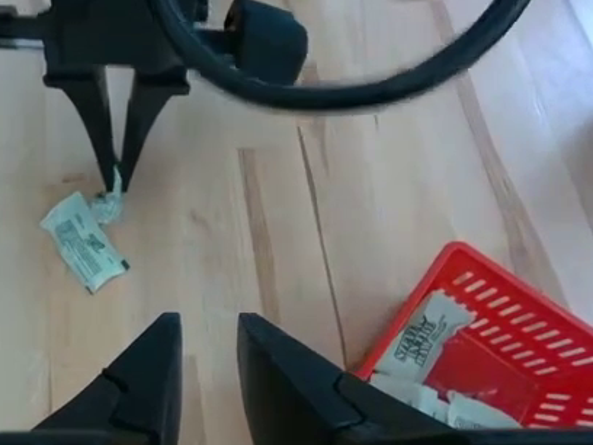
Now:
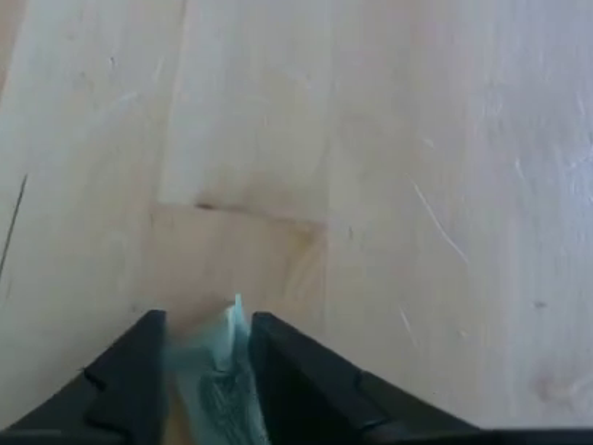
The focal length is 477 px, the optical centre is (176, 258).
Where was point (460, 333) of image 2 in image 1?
[170, 215]
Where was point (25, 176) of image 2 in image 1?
[15, 197]
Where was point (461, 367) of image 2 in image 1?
[171, 225]
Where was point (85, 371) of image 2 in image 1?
on the gripper
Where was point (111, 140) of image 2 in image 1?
[42, 178]
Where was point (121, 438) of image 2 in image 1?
on the gripper
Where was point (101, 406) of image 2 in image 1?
on the gripper
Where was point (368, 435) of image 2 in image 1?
on the gripper
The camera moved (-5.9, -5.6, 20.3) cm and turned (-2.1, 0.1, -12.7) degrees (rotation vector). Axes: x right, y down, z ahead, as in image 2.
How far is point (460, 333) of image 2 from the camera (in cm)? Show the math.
Same point in image 1: (170, 215)
Lens distortion: small
Without the rotation = (170, 215) rotated by (2.1, -0.1, 12.7) degrees = (181, 197)
Disparity in x = 181 - 460 = -279 px
Pixels from centre = 181 - 176 = 5 px
Depth = (focal length × move right - pixels from centre × move ahead) / disparity = (477 × (-5.9) - 5 × 20.3) / (-279) = (-2814.3 - 101.5) / (-279) = -2915.8 / (-279) = 10.5 cm
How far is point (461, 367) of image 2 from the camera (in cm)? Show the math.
Same point in image 1: (171, 225)
Lens distortion: small
Without the rotation = (171, 225) rotated by (2.1, -0.1, 12.7) degrees = (179, 207)
Disparity in x = 179 - 461 = -282 px
Pixels from centre = 179 - 176 = 3 px
Depth = (focal length × move right - pixels from centre × move ahead) / disparity = (477 × (-5.9) - 3 × 20.3) / (-282) = (-2814.3 - 60.9) / (-282) = -2875.2 / (-282) = 10.2 cm
